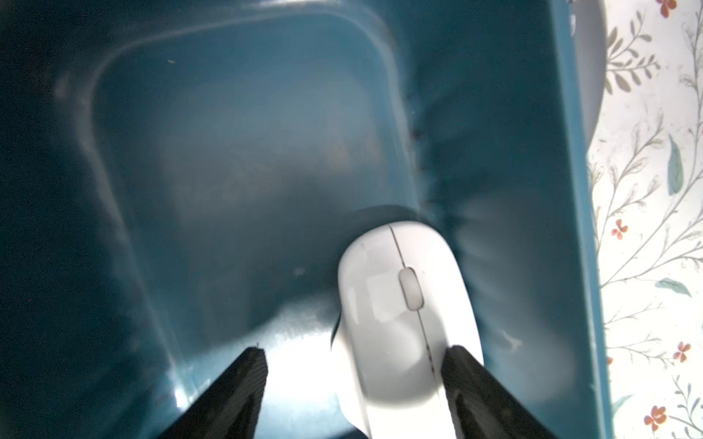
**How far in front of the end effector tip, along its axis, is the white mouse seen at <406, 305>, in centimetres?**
About 0.7 cm.

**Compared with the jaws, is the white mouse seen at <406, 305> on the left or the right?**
Should be right.

